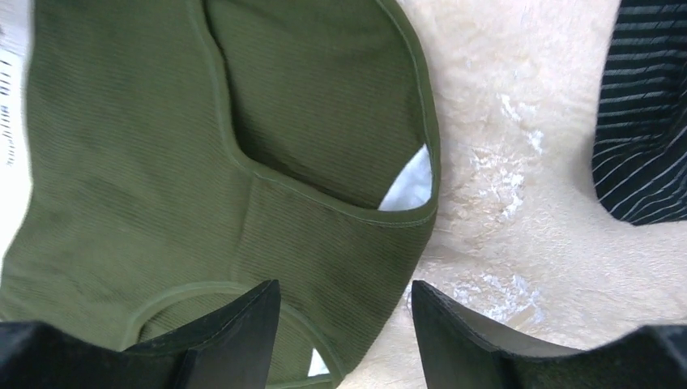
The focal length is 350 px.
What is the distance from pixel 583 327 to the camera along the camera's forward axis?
161 millimetres

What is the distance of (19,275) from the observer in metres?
0.217

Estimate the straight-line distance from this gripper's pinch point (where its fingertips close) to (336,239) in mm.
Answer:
29

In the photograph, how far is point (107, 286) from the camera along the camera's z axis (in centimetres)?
20.5

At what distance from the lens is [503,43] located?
0.430 ft

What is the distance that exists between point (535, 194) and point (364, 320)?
101 millimetres

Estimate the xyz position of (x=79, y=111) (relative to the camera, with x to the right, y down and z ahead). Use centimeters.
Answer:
(-13.4, -4.3, 17.2)

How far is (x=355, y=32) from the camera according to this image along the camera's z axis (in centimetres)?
13.9

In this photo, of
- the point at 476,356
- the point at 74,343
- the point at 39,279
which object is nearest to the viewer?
the point at 74,343

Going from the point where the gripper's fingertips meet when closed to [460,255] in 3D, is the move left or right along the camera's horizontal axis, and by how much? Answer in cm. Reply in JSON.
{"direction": "right", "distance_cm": 5.3}

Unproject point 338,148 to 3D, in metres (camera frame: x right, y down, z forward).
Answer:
(-0.005, -0.022, 0.155)

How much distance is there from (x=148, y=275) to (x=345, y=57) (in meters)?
0.160

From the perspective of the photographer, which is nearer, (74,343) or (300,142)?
(74,343)

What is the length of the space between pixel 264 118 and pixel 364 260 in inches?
3.16

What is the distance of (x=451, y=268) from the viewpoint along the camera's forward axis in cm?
16.4

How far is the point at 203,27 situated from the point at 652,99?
17.4 cm

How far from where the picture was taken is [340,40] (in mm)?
141

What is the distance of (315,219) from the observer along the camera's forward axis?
168 millimetres

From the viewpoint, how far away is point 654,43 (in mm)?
118

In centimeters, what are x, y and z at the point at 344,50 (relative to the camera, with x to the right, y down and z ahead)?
(-0.2, -6.0, 14.2)

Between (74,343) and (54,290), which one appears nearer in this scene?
(74,343)

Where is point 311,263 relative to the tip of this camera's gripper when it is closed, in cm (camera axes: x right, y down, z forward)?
(-1.7, -0.4, 3.0)

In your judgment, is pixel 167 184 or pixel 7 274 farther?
pixel 7 274

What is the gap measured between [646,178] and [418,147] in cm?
7.8

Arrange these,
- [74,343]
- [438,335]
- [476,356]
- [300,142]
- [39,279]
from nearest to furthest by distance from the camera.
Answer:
[74,343] < [476,356] < [438,335] < [300,142] < [39,279]

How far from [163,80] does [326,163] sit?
84mm

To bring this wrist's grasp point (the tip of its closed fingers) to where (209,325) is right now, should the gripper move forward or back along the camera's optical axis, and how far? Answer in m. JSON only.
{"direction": "back", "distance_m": 0.058}
